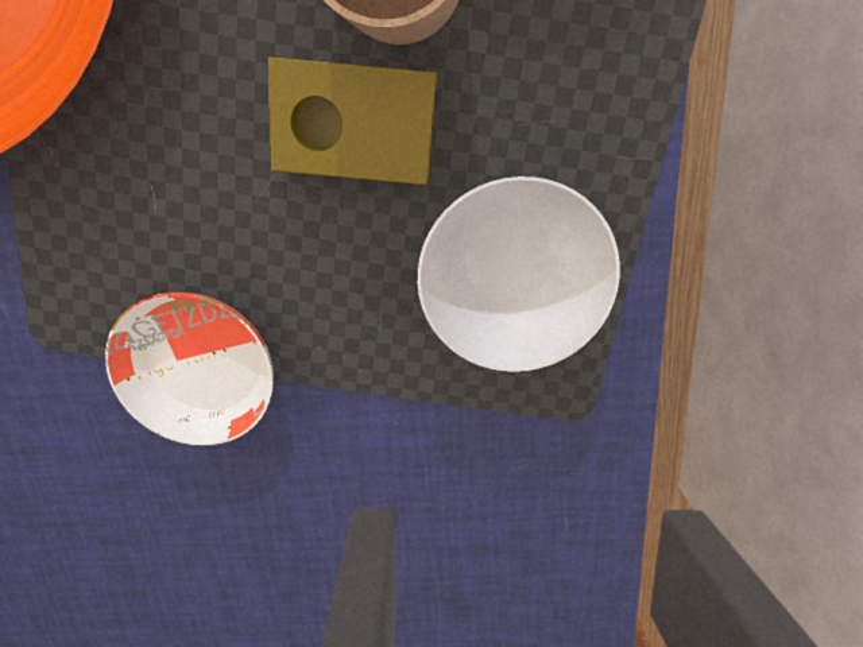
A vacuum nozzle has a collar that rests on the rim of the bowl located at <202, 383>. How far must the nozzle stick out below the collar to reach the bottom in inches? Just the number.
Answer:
0.7
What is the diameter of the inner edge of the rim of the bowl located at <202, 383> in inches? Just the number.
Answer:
3.4
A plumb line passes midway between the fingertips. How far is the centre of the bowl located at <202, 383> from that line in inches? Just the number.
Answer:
6.3
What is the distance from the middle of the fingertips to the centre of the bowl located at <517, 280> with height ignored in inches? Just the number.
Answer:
0.8
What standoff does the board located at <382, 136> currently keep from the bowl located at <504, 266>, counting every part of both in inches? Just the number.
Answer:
0.7
